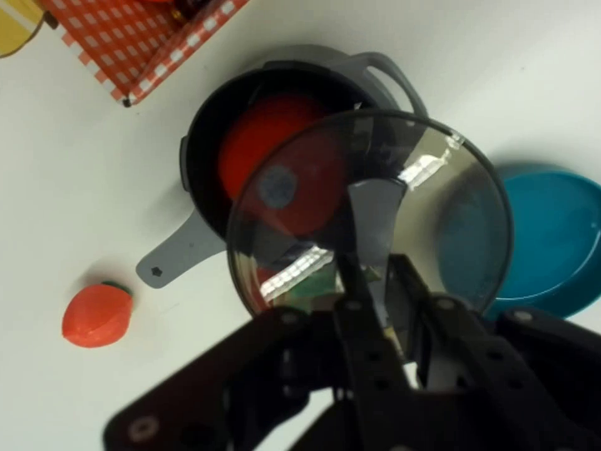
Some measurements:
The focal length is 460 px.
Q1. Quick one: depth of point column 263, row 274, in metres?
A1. 0.19 m.

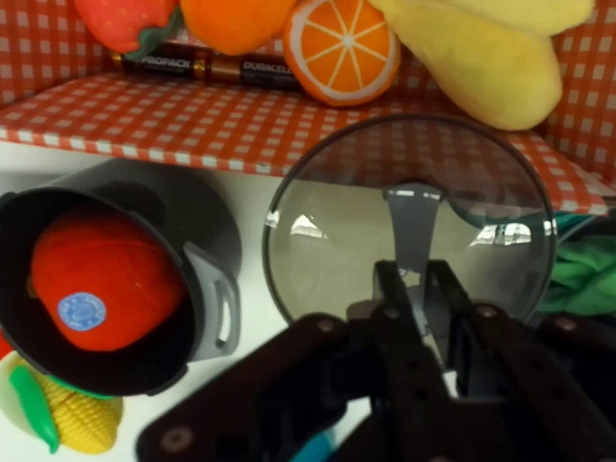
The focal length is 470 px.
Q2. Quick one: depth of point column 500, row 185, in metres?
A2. 0.16 m.

